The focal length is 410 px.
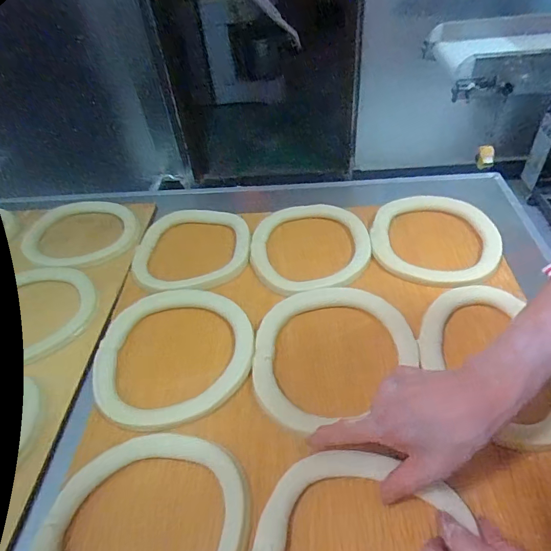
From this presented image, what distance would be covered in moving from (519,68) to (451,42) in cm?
39.2

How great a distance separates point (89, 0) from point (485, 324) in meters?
0.553

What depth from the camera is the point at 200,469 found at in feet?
1.235

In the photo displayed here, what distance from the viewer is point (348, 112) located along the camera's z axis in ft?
6.433

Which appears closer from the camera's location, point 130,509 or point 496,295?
point 130,509

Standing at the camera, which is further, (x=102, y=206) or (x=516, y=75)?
(x=516, y=75)

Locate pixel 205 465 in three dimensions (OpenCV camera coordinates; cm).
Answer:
(-6.4, 17.5, 37.8)

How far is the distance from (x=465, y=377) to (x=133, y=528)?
0.999 ft

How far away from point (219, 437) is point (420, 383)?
20.0 cm

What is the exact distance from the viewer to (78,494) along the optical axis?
0.367 meters

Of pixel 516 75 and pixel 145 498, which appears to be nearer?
pixel 145 498

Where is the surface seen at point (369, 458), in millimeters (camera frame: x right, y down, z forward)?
(83, 162, 363)

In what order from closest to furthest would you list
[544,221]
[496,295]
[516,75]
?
[496,295], [516,75], [544,221]

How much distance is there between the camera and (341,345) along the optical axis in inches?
18.10

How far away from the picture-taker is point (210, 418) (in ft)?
1.355

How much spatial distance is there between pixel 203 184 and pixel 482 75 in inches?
65.33

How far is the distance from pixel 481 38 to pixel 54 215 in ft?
4.925

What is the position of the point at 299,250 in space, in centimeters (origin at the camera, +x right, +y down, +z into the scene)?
(3.6, -3.8, 62.0)

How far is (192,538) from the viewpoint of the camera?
1.124ft

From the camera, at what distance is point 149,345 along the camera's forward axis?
0.488 metres

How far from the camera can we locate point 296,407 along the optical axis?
40.5 centimetres

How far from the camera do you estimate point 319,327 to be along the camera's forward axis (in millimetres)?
476

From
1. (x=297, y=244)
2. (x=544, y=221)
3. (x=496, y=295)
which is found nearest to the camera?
(x=496, y=295)
